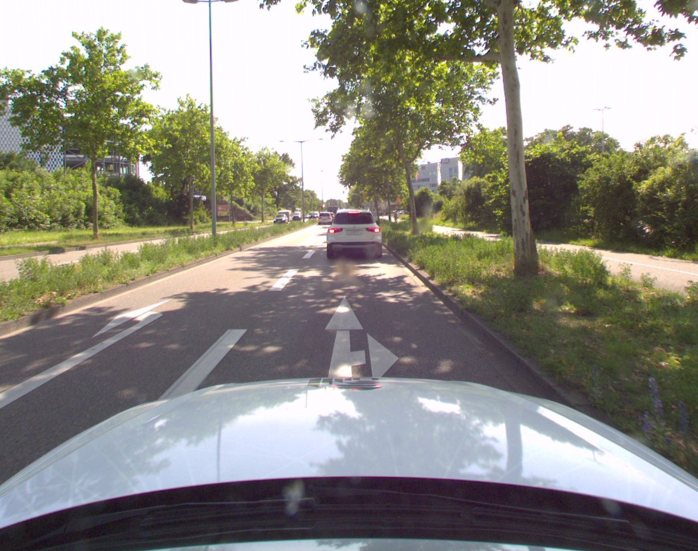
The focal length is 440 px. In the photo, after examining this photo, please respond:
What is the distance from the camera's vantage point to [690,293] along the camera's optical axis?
23.1 ft

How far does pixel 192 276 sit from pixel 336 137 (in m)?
15.4

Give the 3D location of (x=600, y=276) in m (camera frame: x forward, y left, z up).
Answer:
(8.37, -4.67, 0.01)

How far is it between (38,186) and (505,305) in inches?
1847

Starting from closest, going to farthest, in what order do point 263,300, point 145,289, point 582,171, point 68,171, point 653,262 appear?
point 263,300 < point 145,289 < point 653,262 < point 582,171 < point 68,171

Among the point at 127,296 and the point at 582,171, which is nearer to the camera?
the point at 127,296

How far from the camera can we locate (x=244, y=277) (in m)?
10.4

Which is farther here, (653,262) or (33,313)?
(653,262)

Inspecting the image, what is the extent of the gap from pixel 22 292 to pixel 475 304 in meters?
6.87

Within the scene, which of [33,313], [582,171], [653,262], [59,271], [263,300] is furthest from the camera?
[582,171]

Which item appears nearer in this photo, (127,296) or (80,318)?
(80,318)

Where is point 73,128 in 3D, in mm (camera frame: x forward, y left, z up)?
(20286, 13652, 7141)

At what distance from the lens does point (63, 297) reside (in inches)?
281

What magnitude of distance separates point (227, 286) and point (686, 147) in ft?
47.1

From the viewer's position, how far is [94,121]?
1973 cm

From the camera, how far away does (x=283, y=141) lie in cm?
5007

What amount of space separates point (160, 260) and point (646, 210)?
1583 centimetres

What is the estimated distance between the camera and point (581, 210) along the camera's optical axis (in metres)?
20.2

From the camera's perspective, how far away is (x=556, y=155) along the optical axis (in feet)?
74.5

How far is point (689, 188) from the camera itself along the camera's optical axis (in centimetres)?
1307

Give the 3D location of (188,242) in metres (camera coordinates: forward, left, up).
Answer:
(16.32, 6.13, 1.25)

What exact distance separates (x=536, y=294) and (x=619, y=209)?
12385 millimetres

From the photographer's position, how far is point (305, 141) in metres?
50.1
